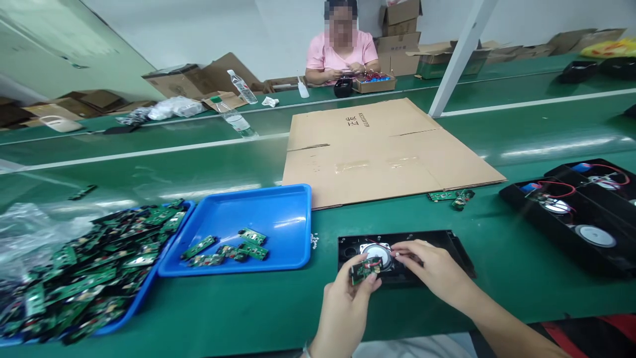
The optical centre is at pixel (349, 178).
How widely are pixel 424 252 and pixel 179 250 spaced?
21.95 inches

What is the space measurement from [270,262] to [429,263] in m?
0.32

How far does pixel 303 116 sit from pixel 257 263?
79.4 cm

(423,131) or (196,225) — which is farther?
(423,131)

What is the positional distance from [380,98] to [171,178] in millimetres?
1264

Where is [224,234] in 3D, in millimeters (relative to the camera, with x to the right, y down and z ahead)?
(-329, 196, 411)

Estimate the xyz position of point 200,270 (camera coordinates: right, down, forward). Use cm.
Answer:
(-33.4, 27.3, 34.9)

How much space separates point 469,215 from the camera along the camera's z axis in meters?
0.38

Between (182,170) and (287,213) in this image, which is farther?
(182,170)

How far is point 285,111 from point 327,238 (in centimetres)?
103.6

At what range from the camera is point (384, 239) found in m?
0.37

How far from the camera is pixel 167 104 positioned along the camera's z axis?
994 mm

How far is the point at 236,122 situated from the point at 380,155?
1.966 ft

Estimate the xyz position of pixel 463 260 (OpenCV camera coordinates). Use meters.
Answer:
(0.192, 0.181, 0.261)

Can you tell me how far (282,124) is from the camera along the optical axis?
1.34 m

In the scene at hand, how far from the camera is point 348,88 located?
3.101 ft

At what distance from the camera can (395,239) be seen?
0.37m

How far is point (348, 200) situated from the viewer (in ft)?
1.39

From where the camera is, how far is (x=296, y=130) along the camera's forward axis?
0.70m

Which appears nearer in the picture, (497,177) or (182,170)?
(497,177)

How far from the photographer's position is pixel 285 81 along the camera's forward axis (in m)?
1.94
